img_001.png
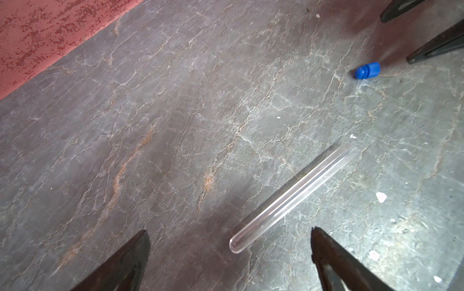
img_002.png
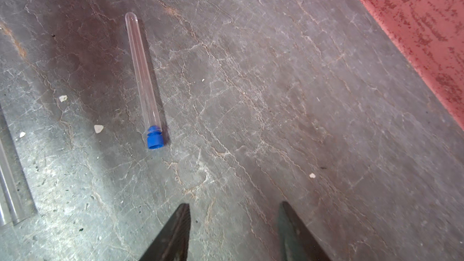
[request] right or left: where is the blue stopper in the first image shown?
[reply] right
